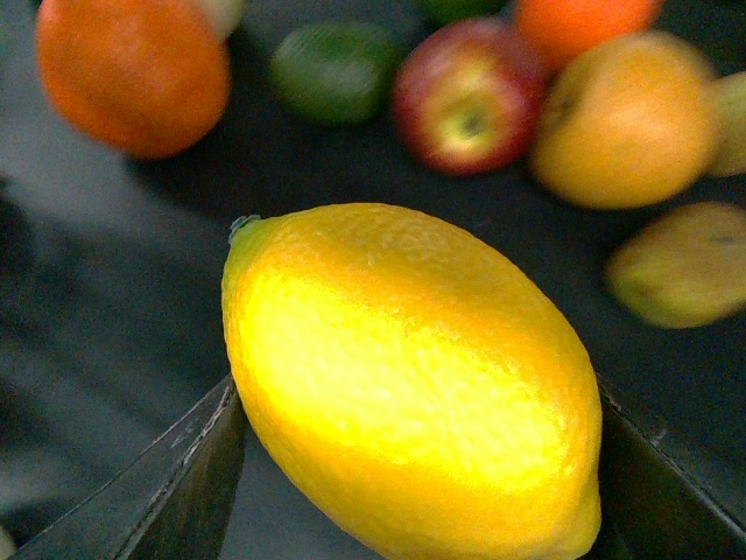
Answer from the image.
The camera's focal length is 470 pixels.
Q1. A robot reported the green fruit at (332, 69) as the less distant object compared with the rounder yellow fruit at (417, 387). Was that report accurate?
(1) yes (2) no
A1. 2

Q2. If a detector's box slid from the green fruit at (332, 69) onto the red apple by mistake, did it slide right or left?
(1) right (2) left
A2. 1

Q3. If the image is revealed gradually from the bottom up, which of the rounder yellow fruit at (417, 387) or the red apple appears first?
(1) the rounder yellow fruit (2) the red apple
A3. 1

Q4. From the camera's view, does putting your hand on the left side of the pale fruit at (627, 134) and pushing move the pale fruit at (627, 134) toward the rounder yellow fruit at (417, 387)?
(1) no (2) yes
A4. 1

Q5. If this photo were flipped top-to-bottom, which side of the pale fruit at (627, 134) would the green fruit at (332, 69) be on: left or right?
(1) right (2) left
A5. 2

